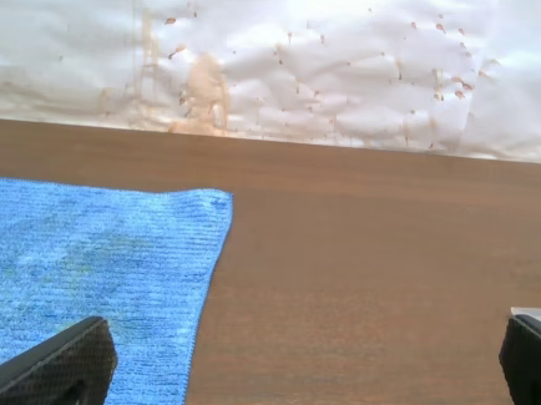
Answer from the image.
Q1. For this image, determine the depth of the cloth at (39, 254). In centimetres, please. No need to be exact.
A1. Approx. 35 cm

Q2. How far left/right must the TCP travel to sit in line with the cloth, in centimetres? No need to be exact.
A2. Left: 24 cm

